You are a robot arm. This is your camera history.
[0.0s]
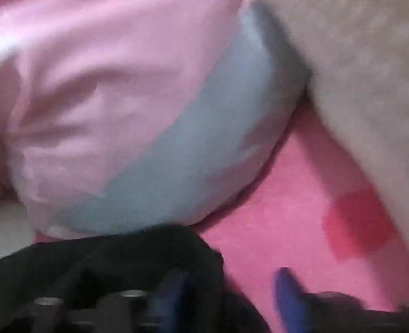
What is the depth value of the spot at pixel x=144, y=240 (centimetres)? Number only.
17.1
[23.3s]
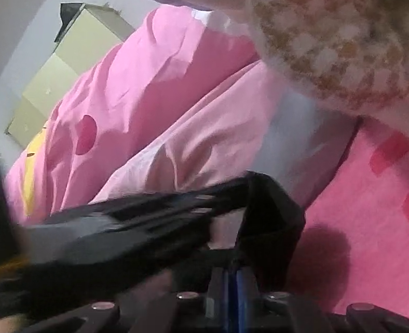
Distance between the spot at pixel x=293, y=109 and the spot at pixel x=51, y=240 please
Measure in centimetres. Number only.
24.9
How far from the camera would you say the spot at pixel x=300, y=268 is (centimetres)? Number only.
24.2
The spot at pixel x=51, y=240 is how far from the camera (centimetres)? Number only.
18.8
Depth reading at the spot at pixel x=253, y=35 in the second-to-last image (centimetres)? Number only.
23.6
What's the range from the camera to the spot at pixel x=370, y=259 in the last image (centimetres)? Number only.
17.7
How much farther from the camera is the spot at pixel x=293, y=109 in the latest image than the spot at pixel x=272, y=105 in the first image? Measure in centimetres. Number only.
11.8
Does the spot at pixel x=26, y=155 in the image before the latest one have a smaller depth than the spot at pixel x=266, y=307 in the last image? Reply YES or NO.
NO
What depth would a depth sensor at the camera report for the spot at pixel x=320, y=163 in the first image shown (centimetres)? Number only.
25.0
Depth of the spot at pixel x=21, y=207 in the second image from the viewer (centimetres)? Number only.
51.3
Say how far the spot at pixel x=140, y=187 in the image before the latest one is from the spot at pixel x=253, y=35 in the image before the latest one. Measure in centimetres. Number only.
11.8
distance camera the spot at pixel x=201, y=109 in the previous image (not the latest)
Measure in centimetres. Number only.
20.9
